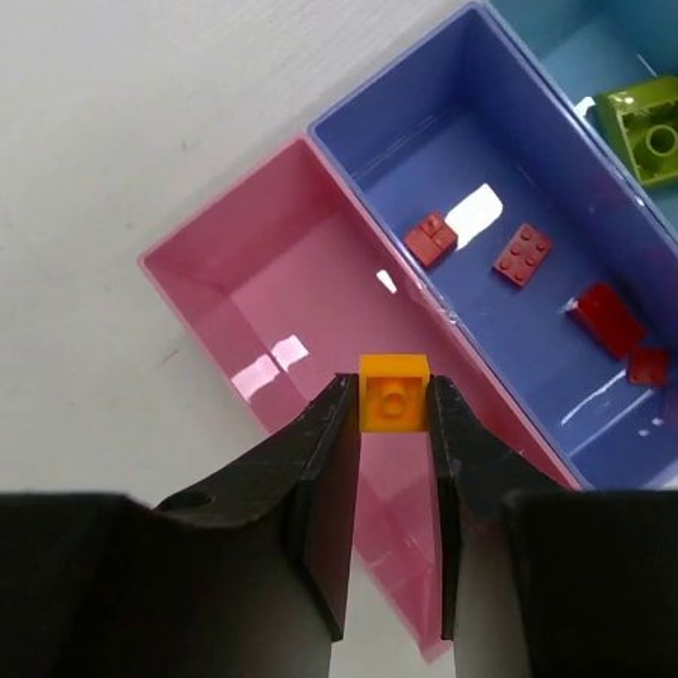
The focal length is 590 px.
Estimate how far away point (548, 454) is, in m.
0.19
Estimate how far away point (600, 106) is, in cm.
25.6
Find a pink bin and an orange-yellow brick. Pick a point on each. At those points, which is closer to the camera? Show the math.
Pink bin: pixel (280, 276), depth ≈ 26.9 cm
Orange-yellow brick: pixel (395, 382), depth ≈ 14.1 cm
Depths: 14.1 < 26.9
Closer: orange-yellow brick
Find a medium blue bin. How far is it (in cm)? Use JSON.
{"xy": [459, 132], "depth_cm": 26.8}
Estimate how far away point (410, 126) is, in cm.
25.4
